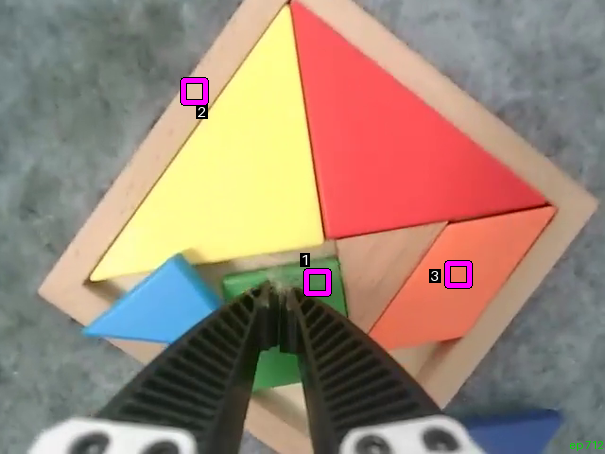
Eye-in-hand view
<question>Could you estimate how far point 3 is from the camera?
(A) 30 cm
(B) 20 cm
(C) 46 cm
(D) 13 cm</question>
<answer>D</answer>
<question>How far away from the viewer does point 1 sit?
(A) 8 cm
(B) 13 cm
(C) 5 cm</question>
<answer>B</answer>
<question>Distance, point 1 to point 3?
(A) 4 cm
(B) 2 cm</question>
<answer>A</answer>
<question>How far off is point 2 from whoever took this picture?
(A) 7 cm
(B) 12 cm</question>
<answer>B</answer>
